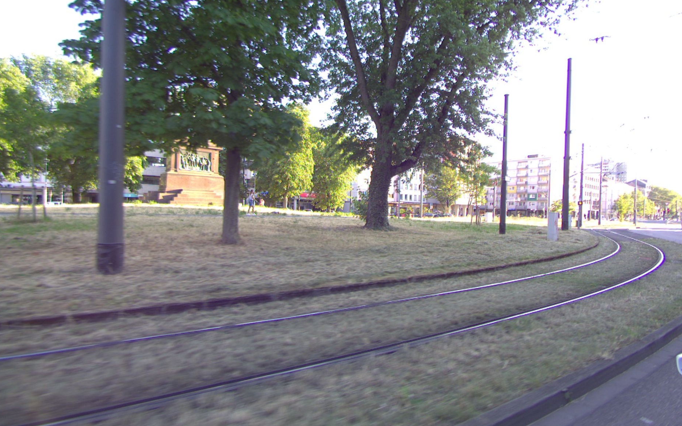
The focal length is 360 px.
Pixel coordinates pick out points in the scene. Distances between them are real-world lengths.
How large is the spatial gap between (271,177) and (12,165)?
28294 mm

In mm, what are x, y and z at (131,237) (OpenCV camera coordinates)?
(-5635, 624, 9764)

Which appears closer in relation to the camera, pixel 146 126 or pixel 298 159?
pixel 146 126

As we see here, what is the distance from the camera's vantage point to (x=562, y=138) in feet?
81.9

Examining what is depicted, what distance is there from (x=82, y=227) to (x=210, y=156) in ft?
77.1

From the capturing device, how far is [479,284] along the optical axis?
704 centimetres

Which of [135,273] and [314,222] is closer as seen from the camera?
[135,273]

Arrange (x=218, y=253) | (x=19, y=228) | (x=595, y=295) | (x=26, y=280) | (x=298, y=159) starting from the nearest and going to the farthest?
(x=26, y=280) → (x=595, y=295) → (x=218, y=253) → (x=19, y=228) → (x=298, y=159)

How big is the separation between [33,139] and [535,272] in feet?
52.0

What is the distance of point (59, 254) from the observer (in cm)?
715

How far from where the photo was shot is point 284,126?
8.28 m

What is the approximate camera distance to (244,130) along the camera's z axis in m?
7.84

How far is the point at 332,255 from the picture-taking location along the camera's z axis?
825 cm

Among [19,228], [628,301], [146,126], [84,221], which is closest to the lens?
[628,301]

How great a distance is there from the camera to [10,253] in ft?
23.6

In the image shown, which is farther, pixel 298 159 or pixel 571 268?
pixel 298 159

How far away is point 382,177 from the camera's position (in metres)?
16.5

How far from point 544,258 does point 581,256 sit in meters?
1.93

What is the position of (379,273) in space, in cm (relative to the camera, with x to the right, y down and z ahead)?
(77, 116, 717)

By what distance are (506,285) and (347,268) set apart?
3.12m

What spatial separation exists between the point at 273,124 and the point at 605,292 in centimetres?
766

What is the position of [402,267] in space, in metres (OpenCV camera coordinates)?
(1.31, 1.13, 7.74)

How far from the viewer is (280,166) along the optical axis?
49.6 meters
